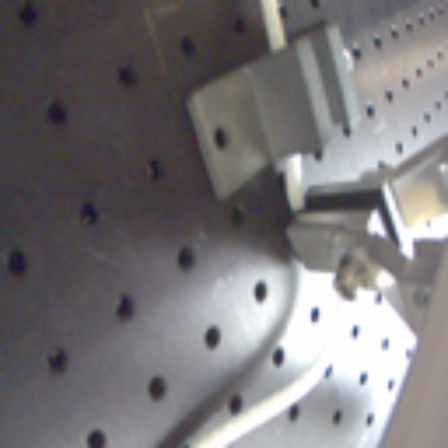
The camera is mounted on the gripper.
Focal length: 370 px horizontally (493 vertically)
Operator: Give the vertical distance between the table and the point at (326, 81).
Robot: 2.2 centimetres
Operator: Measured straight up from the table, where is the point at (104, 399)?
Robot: 0.0 centimetres
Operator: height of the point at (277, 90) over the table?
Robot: 1.5 centimetres
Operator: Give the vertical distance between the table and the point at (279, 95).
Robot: 1.5 centimetres
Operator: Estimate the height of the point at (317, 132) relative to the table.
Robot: 2.8 centimetres
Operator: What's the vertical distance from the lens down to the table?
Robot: 10.8 centimetres
